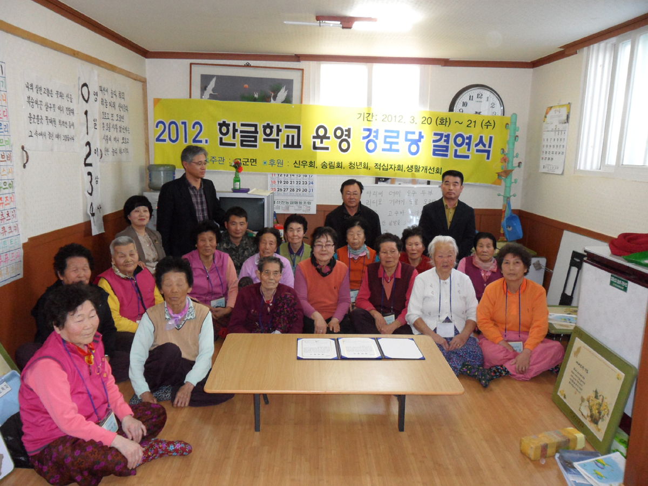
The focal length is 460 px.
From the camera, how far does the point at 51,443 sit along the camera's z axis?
6.98 feet

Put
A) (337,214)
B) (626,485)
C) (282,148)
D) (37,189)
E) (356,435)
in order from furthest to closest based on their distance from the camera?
(282,148) > (337,214) > (37,189) > (356,435) > (626,485)

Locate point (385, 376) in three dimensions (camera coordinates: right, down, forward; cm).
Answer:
(32, 70, 239)

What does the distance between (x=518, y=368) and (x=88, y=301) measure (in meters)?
2.81

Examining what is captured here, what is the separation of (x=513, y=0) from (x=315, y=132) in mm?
2815

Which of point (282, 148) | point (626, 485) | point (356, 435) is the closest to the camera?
point (626, 485)

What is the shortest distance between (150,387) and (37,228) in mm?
1580

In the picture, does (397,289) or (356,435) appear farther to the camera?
(397,289)

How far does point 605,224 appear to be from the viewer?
4.32 m

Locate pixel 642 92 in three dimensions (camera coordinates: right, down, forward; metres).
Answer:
(2.73, -1.29, 3.92)

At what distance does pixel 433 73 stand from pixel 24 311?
500 centimetres

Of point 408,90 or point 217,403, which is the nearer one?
point 217,403

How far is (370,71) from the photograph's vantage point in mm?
5684

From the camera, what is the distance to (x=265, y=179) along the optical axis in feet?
19.2

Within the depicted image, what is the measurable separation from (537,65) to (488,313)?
12.2 feet

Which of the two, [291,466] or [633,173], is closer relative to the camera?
[291,466]

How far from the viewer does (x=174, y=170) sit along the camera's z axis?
5.59 meters

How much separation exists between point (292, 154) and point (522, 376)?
3701 mm

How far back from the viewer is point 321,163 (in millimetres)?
5805

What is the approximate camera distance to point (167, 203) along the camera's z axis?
4387 mm

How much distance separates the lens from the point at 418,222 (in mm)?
5902

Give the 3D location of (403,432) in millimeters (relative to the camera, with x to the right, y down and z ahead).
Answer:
(473, 1124, 2717)

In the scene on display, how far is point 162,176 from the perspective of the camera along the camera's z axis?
18.0 ft
